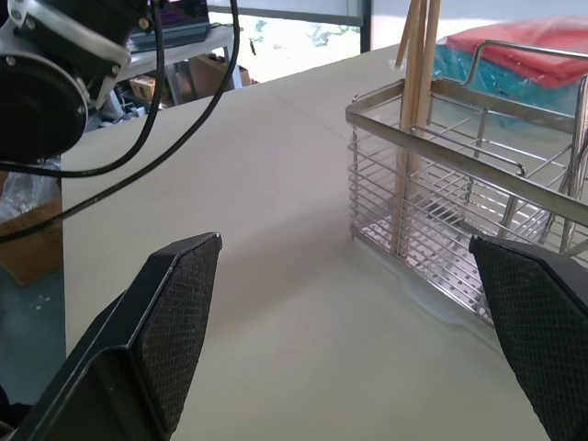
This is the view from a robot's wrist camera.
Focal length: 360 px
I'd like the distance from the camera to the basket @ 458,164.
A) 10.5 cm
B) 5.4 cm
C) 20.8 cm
C
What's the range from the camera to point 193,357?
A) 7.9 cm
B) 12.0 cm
A
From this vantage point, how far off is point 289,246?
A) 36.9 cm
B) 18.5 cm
A
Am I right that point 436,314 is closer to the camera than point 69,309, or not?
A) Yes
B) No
A
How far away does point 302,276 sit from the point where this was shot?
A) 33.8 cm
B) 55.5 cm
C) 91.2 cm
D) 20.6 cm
A
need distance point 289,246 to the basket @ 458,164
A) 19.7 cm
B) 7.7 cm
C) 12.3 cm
A
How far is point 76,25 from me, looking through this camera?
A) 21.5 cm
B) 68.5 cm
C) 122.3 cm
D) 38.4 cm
A
